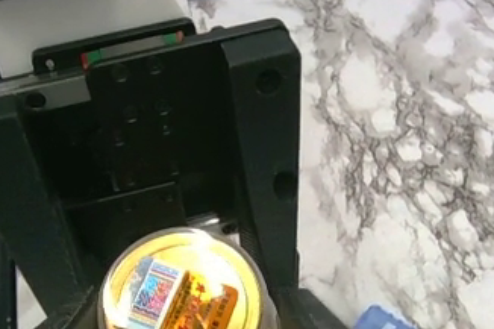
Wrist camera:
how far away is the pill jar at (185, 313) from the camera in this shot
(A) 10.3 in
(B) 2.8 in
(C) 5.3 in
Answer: C
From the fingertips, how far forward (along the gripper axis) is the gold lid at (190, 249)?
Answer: 0.2 in.
